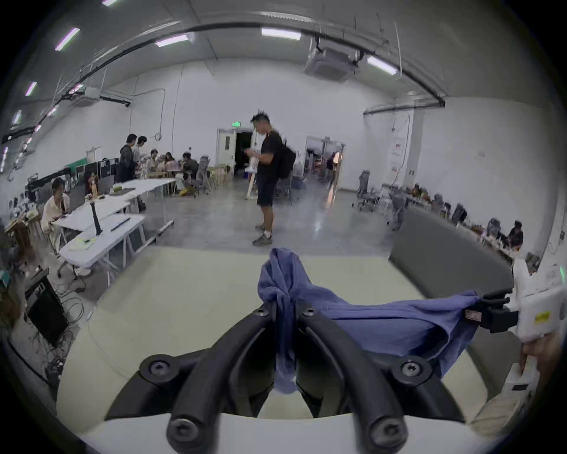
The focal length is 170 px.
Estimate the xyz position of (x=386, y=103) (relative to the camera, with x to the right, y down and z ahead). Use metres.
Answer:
(4.722, -5.674, 5.389)

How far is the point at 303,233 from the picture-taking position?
2.749m

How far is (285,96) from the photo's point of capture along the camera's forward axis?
5186 mm

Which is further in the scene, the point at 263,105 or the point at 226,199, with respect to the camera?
the point at 263,105

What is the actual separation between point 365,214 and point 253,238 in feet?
10.892

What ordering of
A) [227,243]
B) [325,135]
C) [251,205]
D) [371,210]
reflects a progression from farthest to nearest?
[325,135] → [371,210] → [251,205] → [227,243]

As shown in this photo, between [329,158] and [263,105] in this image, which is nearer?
[263,105]

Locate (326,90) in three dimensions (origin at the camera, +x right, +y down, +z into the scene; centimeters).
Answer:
(172.4, -548.5, 516.8)

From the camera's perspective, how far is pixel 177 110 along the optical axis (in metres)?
4.735

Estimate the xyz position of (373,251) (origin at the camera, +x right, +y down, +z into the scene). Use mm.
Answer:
(1423, 381, 2427)

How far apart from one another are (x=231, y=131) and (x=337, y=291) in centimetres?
657.7

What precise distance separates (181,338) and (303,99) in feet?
24.058

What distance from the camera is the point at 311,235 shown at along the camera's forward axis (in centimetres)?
271.4

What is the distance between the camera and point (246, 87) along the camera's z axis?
4.821m

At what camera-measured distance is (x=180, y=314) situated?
609 millimetres

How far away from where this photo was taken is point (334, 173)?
7076 mm

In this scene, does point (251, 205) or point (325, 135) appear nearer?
point (251, 205)

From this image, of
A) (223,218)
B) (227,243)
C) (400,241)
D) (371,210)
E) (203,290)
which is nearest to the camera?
(203,290)

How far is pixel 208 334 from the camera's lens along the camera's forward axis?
1.823 ft

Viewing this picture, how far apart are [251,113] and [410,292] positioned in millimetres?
6830

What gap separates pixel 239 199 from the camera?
408.6 centimetres

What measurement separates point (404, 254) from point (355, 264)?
417 millimetres

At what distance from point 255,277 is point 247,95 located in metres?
6.764
